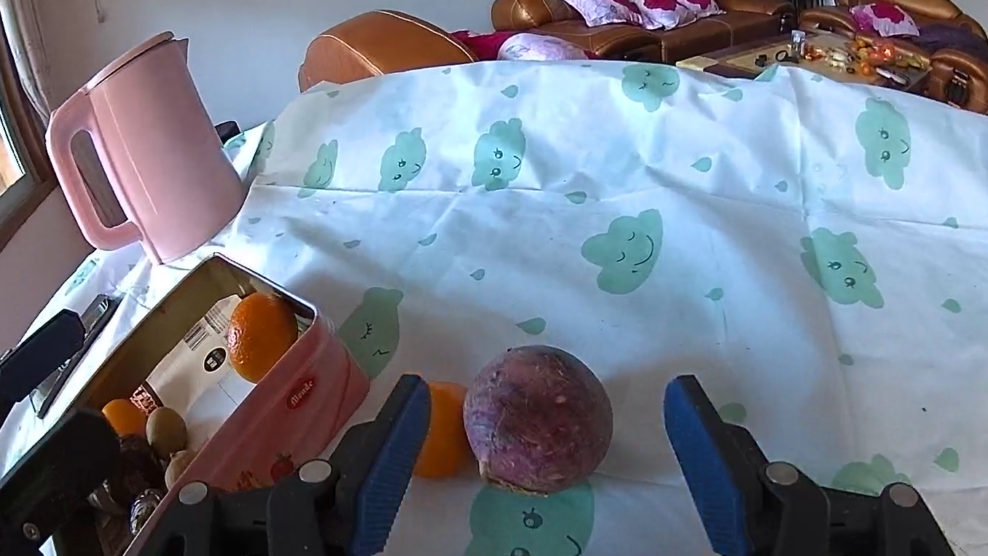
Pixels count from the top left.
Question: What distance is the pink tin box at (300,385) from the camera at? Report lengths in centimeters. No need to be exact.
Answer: The camera is 16 centimeters from the pink tin box at (300,385).

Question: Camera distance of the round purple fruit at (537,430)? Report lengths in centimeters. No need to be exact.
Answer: The depth is 13 centimeters.

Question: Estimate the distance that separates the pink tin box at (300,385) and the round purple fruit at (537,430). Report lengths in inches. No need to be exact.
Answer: Straight line: 4 inches.

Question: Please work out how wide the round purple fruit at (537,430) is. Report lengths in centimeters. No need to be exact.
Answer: 5 centimeters wide.

